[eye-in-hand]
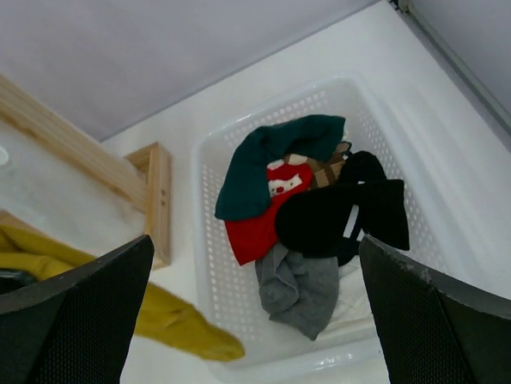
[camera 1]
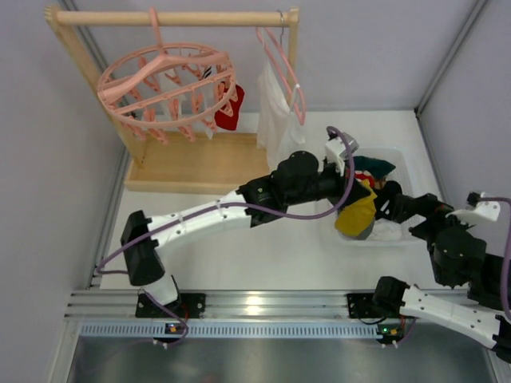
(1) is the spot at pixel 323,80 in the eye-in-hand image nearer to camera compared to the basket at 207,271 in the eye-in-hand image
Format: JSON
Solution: {"result": false}
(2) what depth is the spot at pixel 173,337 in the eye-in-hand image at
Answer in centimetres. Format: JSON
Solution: {"result_cm": 22.0}
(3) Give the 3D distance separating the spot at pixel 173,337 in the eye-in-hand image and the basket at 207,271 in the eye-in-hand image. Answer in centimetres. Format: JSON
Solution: {"result_cm": 17.7}
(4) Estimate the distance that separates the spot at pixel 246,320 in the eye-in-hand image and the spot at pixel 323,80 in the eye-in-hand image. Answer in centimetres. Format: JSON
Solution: {"result_cm": 33.4}
